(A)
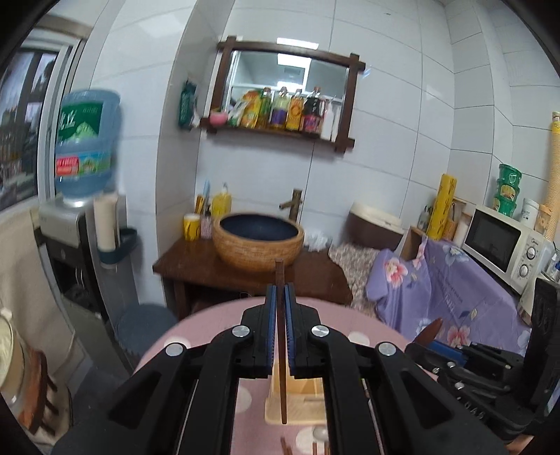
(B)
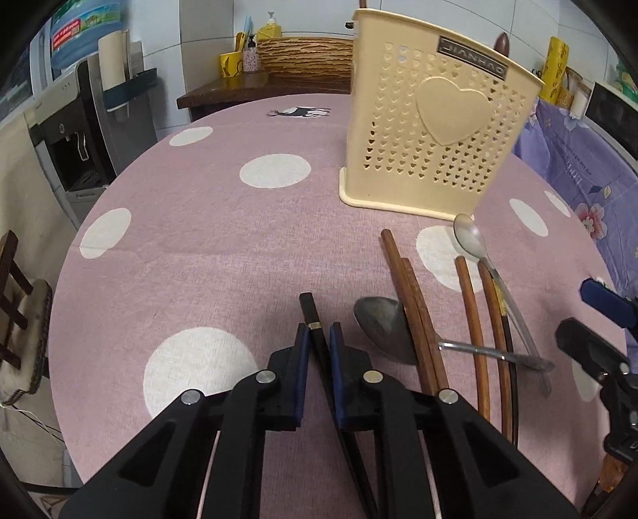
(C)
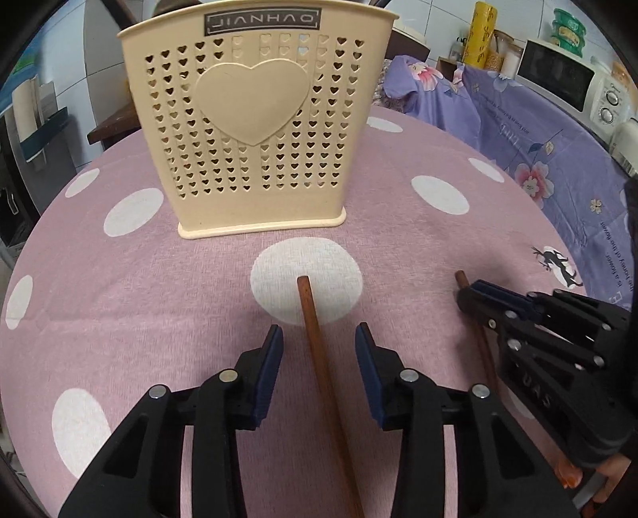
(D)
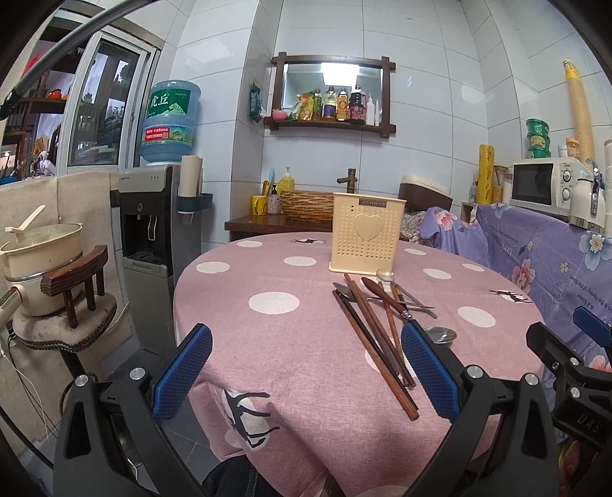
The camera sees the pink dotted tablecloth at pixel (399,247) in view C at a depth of 177 mm.
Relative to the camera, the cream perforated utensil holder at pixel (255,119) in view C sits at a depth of 106 mm.
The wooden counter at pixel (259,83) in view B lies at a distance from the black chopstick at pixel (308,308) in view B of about 679 mm.
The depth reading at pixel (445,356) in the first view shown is 111 mm.
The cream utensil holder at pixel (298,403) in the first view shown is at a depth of 248 mm.
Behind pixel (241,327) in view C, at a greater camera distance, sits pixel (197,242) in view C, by 34 mm.
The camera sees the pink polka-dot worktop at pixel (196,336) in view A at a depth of 475 mm.
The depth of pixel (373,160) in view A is 1020 mm.
